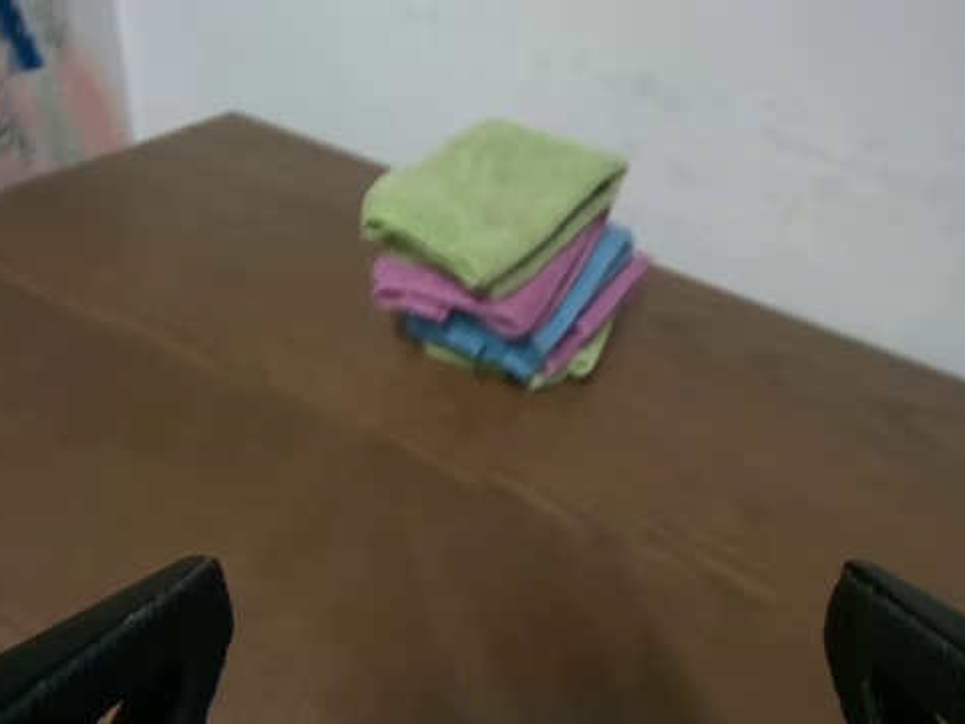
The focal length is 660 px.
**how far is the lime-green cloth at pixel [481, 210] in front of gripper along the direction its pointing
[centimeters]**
32.7cm

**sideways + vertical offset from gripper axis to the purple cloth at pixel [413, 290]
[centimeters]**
6.8cm left / 6.6cm down

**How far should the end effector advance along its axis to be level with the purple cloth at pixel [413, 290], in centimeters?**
31.3cm

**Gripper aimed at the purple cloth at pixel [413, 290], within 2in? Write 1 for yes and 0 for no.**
0

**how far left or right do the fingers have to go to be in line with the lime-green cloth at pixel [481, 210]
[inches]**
1.0in left

